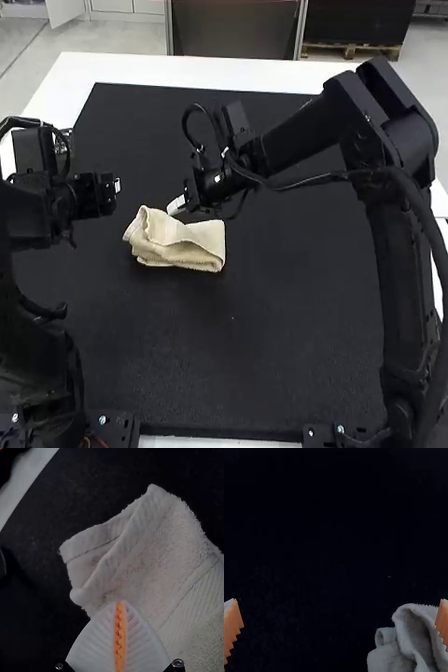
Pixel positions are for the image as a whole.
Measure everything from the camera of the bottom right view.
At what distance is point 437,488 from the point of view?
0.45m

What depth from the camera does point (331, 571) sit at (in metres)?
0.29

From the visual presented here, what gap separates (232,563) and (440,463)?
513mm

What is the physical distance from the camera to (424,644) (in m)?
0.20

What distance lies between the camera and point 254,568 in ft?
0.91

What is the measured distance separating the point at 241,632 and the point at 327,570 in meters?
0.12

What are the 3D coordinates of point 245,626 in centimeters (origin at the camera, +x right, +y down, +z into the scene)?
(-9.1, 6.6, 23.5)

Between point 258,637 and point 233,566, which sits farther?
point 233,566

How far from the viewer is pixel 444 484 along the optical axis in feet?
1.54

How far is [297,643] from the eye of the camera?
0.24 meters

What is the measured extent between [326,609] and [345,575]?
0.05 m

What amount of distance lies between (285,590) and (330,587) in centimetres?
4.9

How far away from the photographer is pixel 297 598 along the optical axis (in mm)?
266

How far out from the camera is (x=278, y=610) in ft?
0.83

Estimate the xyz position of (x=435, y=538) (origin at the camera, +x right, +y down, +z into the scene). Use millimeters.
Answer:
(151, -33, 362)

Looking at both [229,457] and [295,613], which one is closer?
[295,613]

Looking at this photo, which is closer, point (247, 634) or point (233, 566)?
point (247, 634)

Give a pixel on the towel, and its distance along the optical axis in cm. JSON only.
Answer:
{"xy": [417, 635], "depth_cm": 20.1}
